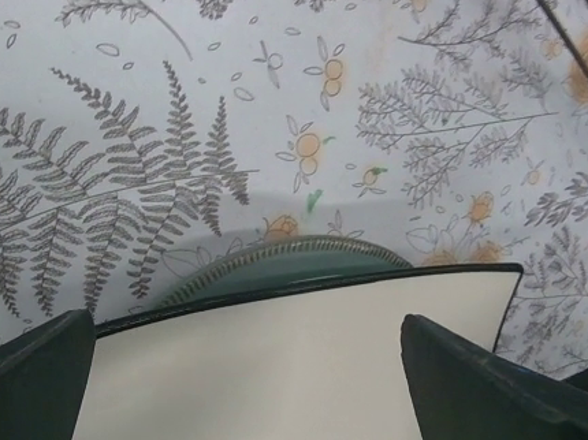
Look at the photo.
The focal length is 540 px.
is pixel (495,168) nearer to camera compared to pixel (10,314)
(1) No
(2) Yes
(1)
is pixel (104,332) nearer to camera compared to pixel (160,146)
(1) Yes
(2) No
(1)
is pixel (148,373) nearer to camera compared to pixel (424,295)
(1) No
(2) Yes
(2)
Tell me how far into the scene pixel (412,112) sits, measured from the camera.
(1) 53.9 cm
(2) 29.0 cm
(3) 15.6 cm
(2)
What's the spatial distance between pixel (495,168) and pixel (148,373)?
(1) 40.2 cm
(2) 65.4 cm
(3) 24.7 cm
(3)
